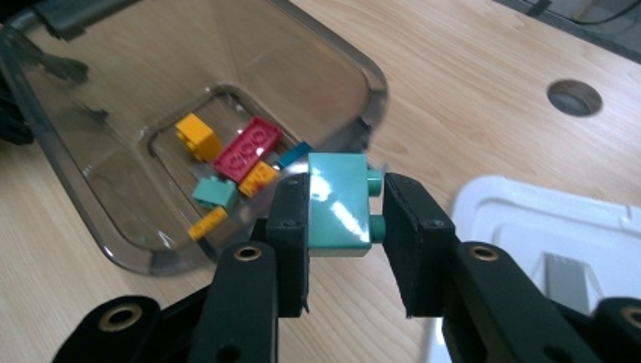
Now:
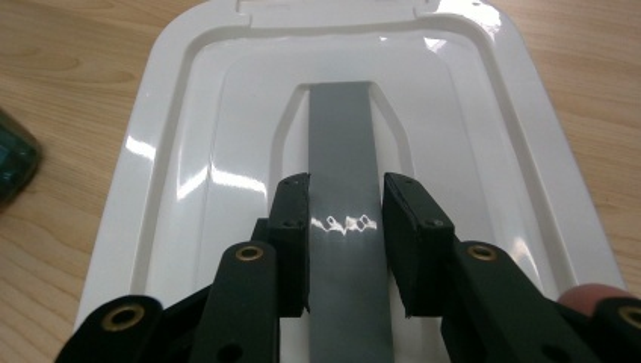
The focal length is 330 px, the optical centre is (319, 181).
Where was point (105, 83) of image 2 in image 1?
[385, 149]
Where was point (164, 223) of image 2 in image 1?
hidden
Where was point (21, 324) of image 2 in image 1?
[328, 314]
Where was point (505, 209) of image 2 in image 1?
out of view
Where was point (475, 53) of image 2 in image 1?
out of view
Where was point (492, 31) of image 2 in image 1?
out of view
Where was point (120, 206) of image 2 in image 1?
hidden
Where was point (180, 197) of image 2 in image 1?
hidden
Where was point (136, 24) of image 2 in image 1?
[410, 104]
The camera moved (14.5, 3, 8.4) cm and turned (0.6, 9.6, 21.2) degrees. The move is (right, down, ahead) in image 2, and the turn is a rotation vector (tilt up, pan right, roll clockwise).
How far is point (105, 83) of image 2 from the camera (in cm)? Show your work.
In image 1: (385, 149)
Lens distortion: small
Without the rotation = (385, 149) rotated by (-0.6, -9.6, -21.2) degrees = (315, 142)
Shift in x = 315 - 105 = 210 px
Pixels from centre = 315 - 319 = -4 px
Depth = (focal length × move right - pixels from centre × move ahead) / shift = (330 × 14.5 - (-4) × 8.4) / 210 = (4785 - (-33.6)) / 210 = 4818.6 / 210 = 22.9 cm
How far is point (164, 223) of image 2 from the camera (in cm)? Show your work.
In image 1: hidden, so can't triangulate
Depth ≈ 10.2 cm
